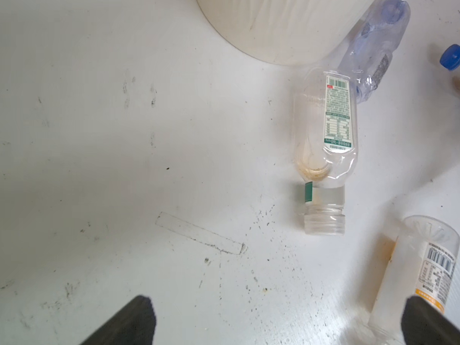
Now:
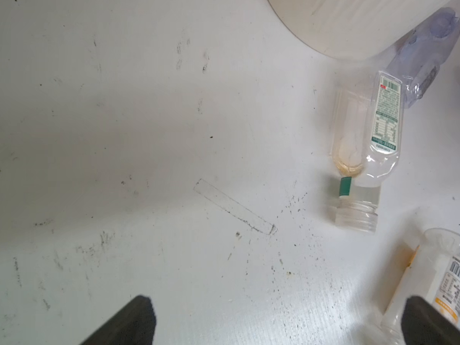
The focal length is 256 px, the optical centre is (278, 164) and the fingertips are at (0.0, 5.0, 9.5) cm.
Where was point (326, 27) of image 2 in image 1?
[267, 38]
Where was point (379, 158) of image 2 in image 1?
[335, 158]
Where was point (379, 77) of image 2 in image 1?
[325, 77]
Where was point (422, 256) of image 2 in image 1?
[402, 247]
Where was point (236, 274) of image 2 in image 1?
[209, 301]
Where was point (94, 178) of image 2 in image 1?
[52, 232]
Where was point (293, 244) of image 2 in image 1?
[266, 259]
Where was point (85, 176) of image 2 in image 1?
[42, 232]
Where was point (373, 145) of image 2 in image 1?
[327, 146]
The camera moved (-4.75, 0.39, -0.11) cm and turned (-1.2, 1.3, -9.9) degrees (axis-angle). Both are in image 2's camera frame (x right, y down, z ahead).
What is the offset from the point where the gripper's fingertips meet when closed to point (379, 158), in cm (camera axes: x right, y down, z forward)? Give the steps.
In image 1: (335, 158)
Lens distortion: small
With the camera's turn undone = (335, 158) rotated by (1.2, -1.3, 9.9) degrees = (330, 162)
Parallax in x = 330 - 379 = -49 px
Pixels from centre = 330 - 278 = 52 px
Depth = (focal length × move right - pixels from centre × move ahead) / parallax = (256 × (-4.75) - 52 × (-0.11)) / (-49) = (-1216 - (-5.72)) / (-49) = -1210.28 / (-49) = 24.7 cm
Right of the camera = (x - centre x) × depth / focal length = (379 - 278) × 24.7 / 256 = 9.7 cm
Down from the camera = (y - centre y) × depth / focal length = (158 - 164) × 24.7 / 256 = -0.6 cm
Offset = (right, down, depth) - fingertips = (9.7, -0.6, 24.7) - (0.0, 5.0, 9.5) = (9.7, -5.6, 15.2) cm
Between the fingers? no
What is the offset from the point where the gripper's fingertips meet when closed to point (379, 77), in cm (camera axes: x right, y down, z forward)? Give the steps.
In image 1: (325, 77)
Lens distortion: small
With the camera's turn undone = (325, 77) rotated by (1.2, -1.3, 9.9) degrees = (334, 80)
Parallax in x = 334 - 379 = -45 px
Pixels from centre = 334 - 278 = 56 px
Depth = (focal length × move right - pixels from centre × move ahead) / parallax = (256 × (-4.75) - 56 × (-0.11)) / (-45) = (-1216 - (-6.16)) / (-45) = -1209.84 / (-45) = 26.9 cm
Right of the camera ≈ 10.5 cm
Down from the camera ≈ -8.6 cm
Offset = (right, down, depth) - fingertips = (10.5, -8.6, 26.9) - (0.0, 5.0, 9.5) = (10.5, -13.6, 17.4) cm
Between the fingers? no
